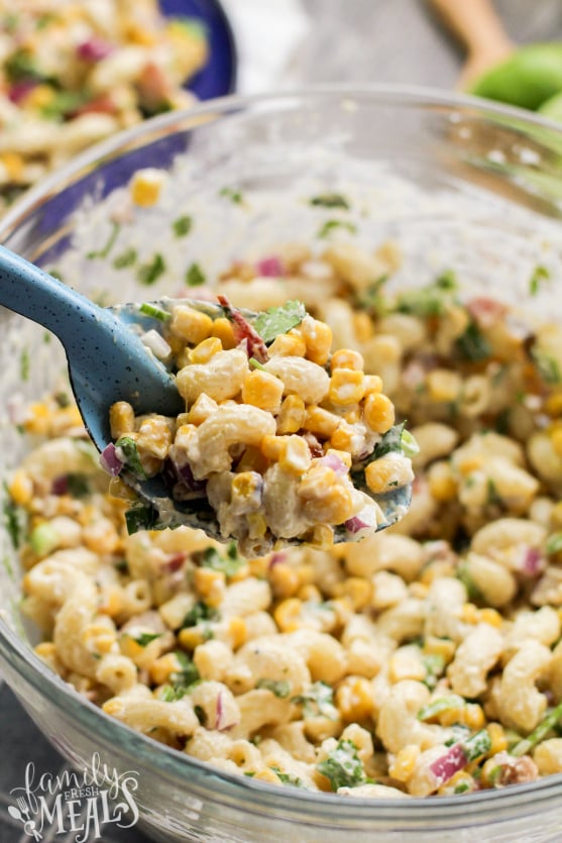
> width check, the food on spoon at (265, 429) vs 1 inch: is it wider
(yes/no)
yes
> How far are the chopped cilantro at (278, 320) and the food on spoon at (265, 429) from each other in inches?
Best guess: 1.8 inches.
